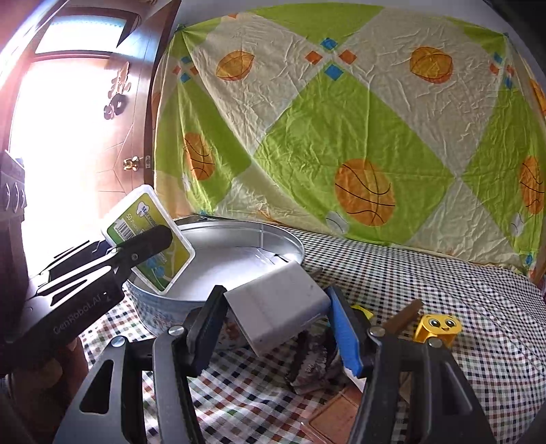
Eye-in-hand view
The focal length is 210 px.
The yellow toy seen at x=438, y=328 is how far from the camera? No need to be exact.
=> 7 inches
What's the additional depth of the table seen at x=443, y=273 compared with the white block seen at x=276, y=304? No need to be exact.
=> 10 inches
Tell me the distance between the camera and the surface at x=418, y=159. No need to be exact.
=> 15 inches
Pick the nearer of the surface at x=222, y=370 and the surface at x=263, y=254.
=> the surface at x=222, y=370
How far apart, point to point, are the yellow toy seen at x=438, y=328 and the table seen at x=443, y=273? No need to be exact.
=> 10 inches
The surface at x=291, y=63 — depth? No need to be exact.
=> 16 inches
which of the surface at x=130, y=180 and the surface at x=405, y=290 does the camera see from farther away
=> the surface at x=130, y=180
what depth is the surface at x=417, y=154 at
No need to be exact.
=> 15 inches
